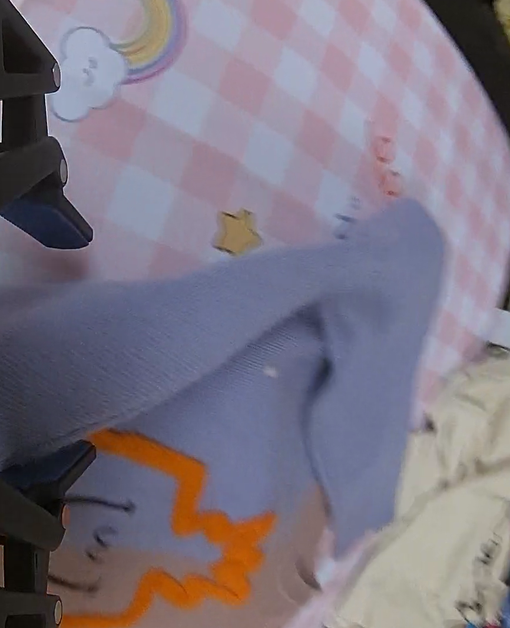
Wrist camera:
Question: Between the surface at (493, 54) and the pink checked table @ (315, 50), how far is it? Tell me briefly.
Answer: About 9 inches apart.

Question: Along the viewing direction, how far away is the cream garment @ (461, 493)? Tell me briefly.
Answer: About 14 inches.

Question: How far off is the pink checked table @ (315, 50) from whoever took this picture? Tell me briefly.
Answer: I'd estimate 9 inches.

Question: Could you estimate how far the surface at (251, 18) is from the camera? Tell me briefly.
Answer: It's 8 inches away.

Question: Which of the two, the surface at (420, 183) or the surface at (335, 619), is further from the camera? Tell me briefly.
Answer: The surface at (335, 619) lies farther out.

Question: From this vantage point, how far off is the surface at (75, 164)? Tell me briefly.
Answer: 6 inches or so.

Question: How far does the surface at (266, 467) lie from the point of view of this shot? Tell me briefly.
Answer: Around 9 inches.

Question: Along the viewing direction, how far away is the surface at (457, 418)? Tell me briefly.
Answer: Roughly 14 inches.

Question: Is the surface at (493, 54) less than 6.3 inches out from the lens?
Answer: No

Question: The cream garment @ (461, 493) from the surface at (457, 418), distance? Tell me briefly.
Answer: approx 3 inches

